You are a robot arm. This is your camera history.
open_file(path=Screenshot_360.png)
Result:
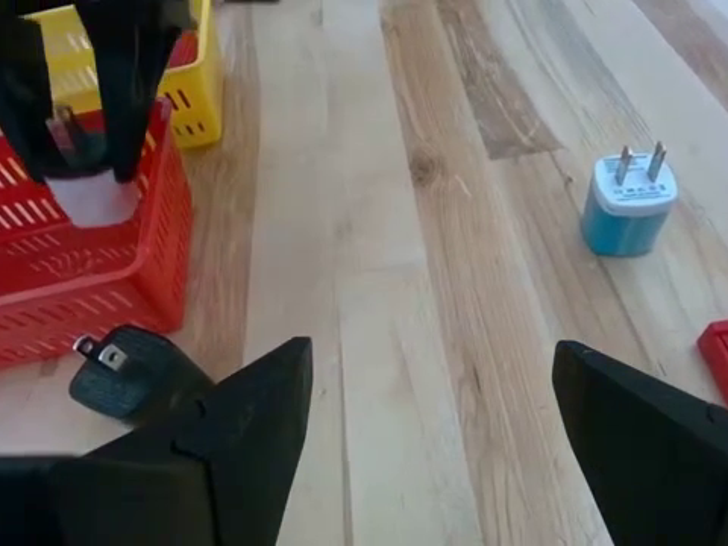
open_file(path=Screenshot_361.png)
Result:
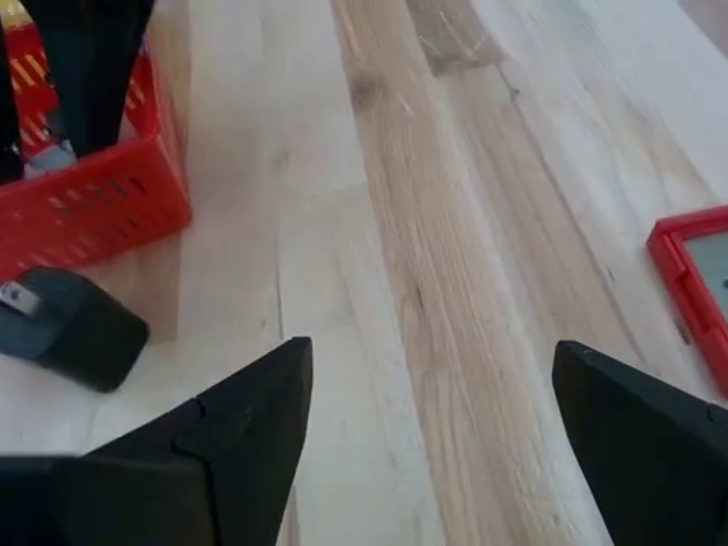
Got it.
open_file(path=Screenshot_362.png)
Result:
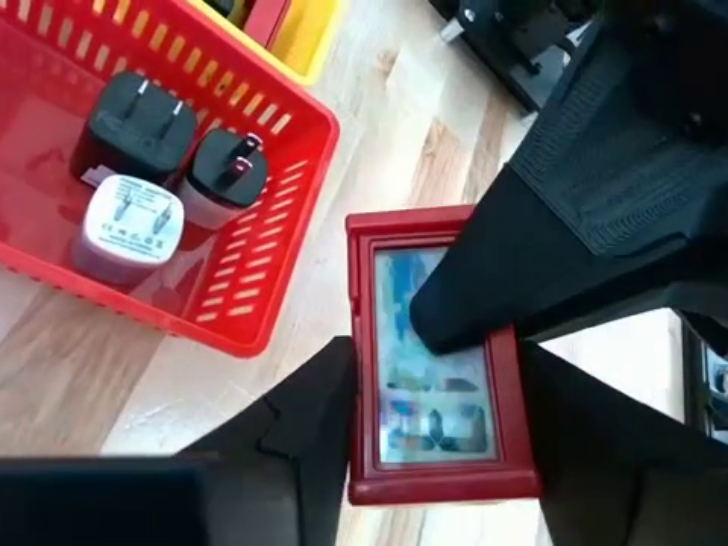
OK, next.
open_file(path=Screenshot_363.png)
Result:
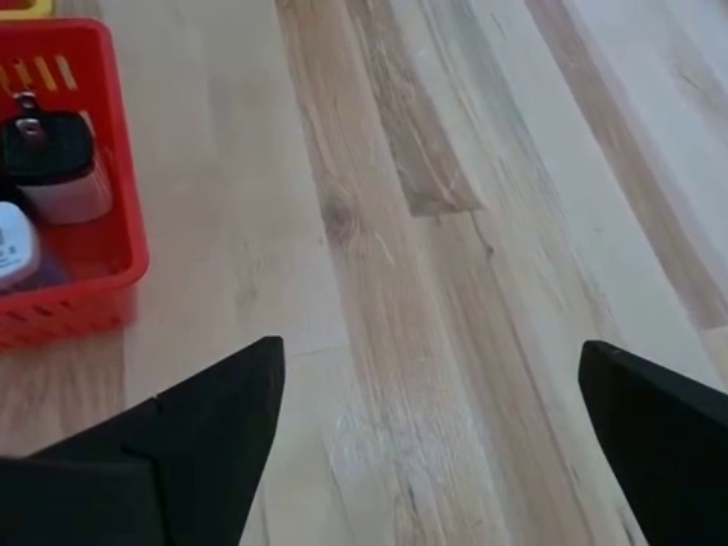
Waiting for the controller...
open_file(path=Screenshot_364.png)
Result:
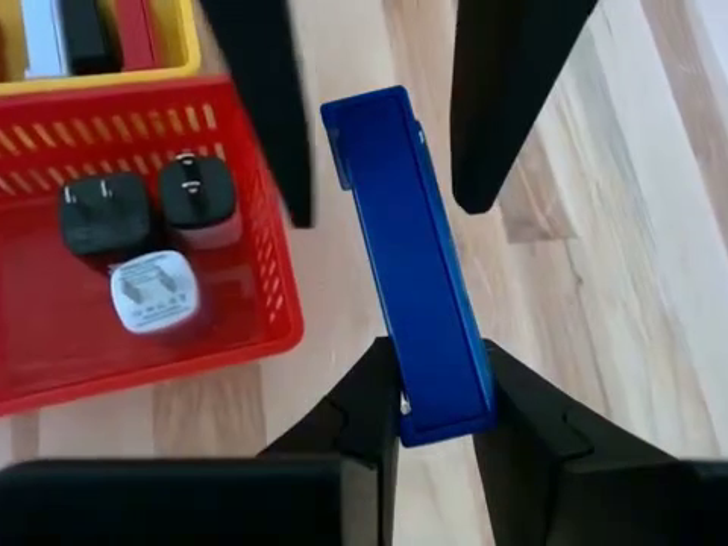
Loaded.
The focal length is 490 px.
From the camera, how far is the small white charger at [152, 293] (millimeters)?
191
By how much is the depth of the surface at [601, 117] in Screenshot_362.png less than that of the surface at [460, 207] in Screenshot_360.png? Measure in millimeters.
156
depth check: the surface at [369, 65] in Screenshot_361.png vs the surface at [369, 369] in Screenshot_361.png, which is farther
surface at [369, 65] in Screenshot_361.png
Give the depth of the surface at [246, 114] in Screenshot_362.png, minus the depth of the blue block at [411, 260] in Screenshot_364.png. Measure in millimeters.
135
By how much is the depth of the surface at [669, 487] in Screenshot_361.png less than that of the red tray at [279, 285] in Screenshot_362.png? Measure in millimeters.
112
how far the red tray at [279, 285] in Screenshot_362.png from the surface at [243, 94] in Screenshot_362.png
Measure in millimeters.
88
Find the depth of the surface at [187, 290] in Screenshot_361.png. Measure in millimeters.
210
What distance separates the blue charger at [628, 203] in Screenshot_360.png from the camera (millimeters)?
189
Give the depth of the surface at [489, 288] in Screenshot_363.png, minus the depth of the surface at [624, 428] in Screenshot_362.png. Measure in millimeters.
168
